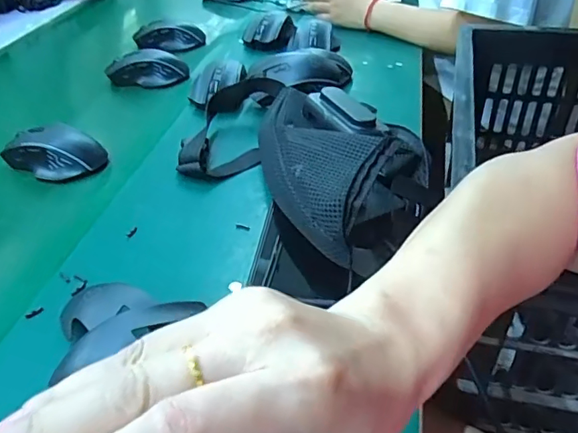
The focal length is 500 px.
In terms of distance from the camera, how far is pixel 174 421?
0.413 feet

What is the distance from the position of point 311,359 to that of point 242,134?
18.84 inches

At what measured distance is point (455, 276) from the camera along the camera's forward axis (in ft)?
0.741

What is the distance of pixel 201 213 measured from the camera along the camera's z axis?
0.485m

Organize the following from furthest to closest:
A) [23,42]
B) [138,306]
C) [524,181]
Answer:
[23,42] → [138,306] → [524,181]

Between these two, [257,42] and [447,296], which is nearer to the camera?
[447,296]

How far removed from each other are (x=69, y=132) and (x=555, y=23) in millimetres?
726

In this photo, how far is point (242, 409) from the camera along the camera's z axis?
0.425 ft

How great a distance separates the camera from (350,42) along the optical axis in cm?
81.1

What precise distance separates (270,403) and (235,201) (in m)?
0.363

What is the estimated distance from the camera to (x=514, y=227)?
255 millimetres

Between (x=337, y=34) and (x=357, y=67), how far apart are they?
15.8cm

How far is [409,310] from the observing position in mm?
208

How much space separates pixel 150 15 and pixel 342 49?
0.713m

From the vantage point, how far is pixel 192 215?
0.485 metres

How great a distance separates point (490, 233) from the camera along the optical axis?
25.0 centimetres

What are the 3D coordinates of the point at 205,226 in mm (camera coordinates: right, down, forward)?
(-78, 9, 472)

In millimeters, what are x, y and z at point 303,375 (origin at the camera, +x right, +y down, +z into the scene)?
(4, 45, 140)

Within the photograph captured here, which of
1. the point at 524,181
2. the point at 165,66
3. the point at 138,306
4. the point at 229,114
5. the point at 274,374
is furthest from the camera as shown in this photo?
the point at 165,66

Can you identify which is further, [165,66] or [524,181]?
[165,66]

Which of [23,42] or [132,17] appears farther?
[132,17]

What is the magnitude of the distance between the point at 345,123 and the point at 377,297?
0.955 ft

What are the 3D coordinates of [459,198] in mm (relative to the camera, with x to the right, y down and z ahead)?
(92, -10, 273)
